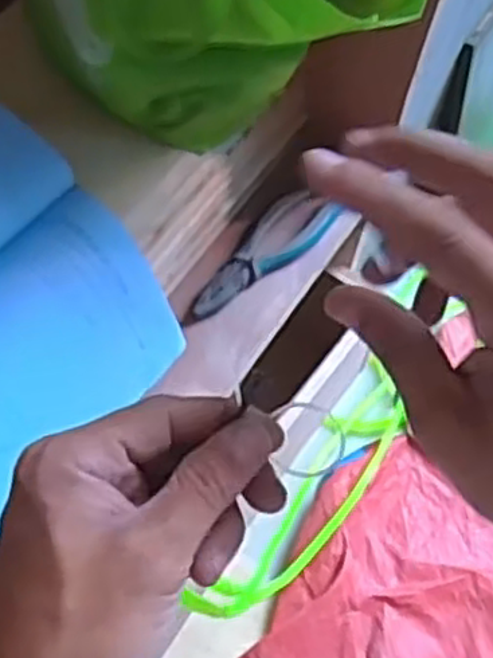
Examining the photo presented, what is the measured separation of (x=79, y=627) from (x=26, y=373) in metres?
0.44

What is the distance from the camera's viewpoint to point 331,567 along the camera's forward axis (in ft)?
4.39

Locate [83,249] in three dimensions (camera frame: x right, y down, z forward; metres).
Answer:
(-0.128, -0.063, 0.696)

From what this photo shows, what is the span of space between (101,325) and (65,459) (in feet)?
1.43

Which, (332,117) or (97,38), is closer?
(97,38)

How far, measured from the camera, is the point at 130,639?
0.27m

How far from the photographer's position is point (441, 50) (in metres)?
1.23

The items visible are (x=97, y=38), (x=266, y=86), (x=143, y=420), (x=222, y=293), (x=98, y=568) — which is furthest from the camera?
(x=222, y=293)

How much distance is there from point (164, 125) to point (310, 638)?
851mm

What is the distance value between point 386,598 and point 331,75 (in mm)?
827

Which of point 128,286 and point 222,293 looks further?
point 222,293

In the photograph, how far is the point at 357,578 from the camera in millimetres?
1345

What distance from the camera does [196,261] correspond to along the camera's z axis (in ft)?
2.77

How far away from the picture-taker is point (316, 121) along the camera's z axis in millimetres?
897

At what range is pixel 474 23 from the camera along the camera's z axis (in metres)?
1.23

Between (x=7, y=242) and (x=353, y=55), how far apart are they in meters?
0.37

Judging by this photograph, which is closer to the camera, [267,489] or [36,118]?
[267,489]

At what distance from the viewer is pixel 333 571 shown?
1.34 metres

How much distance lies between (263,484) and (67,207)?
1.401ft

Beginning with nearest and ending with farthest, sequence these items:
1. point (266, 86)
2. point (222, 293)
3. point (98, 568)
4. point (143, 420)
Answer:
point (98, 568), point (143, 420), point (266, 86), point (222, 293)

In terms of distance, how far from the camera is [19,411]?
0.68 meters

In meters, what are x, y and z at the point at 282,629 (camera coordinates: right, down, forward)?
(0.051, 0.429, 1.295)

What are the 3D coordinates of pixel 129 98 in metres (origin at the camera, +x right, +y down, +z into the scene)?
(-0.094, -0.185, 0.706)
